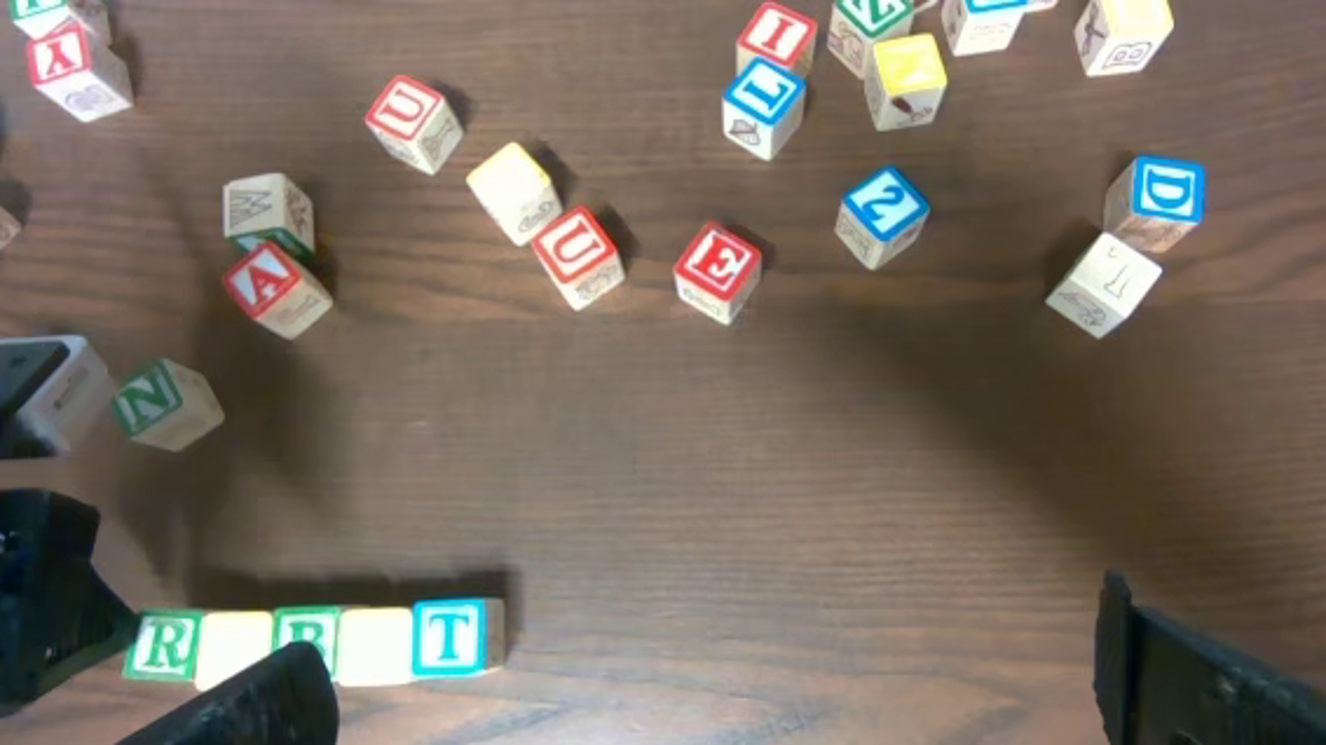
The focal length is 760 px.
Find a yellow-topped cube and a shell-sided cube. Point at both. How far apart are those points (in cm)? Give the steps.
Yellow-topped cube: at (903, 85), depth ≈ 36.2 cm
Shell-sided cube: at (282, 296), depth ≈ 34.8 cm
Offset in the image plane ≈ 30.7 cm
Depth offset = 36.2 - 34.8 = 1.4 cm
Distance = √(offset in the image plane² + depth offset²) = √(30.7² + 1.4²) = 30.7 cm
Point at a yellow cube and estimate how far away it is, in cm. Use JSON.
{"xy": [235, 631], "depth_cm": 31.3}
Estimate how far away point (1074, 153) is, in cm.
38.3
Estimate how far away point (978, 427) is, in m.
0.351
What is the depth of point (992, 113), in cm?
39.0
